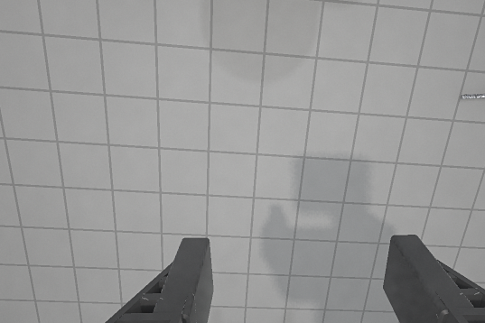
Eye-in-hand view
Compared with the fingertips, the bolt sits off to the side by 143 millimeters right.
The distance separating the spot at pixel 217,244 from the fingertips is 178 millimeters.
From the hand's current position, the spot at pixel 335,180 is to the right.
